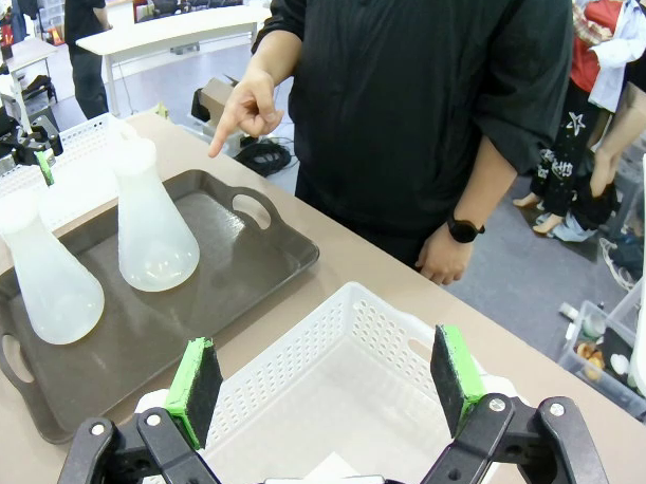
1. Compare the depth of the spot at (559,33) and the spot at (348,219). Which is farther?
the spot at (348,219)
2. hey which is further back, the spot at (439,220) or the spot at (158,355)
the spot at (439,220)
3. Find the depth of the spot at (517,297). In mm, please.
approx. 1689 mm
4. If I'm looking through this camera, how far away is the spot at (529,101), in mm?
approx. 439 mm
